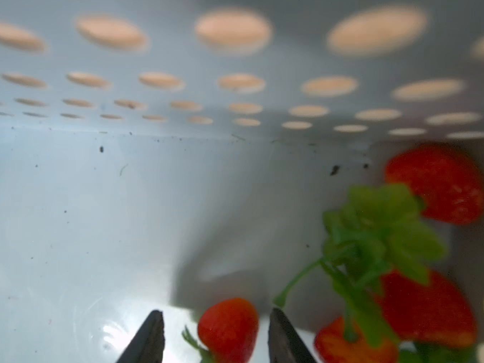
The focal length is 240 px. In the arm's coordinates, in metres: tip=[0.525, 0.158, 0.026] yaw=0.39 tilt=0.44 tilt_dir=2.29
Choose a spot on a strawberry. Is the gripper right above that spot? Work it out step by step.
Strawberry: at (228, 333)
Going straight down, the gripper lands at: (208, 326)
Error right in the picture: about 0.008 m
Error up in the picture: about 0.000 m
Picture right, in the arm's axes = (cos(yaw), sin(yaw)) = (cos(0.39), sin(0.39)) = (0.925, 0.380)
Picture up, in the arm's axes = (-sin(yaw), cos(yaw)) = (-0.380, 0.925)
Move = error right * picture right + error up * picture up = 0.008 * (0.925, 0.380) + 0.000 * (-0.380, 0.925) = (0.007, 0.003) m
New position = tip + move = (0.525, 0.158) + (0.007, 0.003) = (0.532, 0.161) m
Distance to move = sqrt(0.007^2 + 0.003^2) = 0.008 m
Lined up (within 0.02 m)? 0.008 < 0.02, so yes
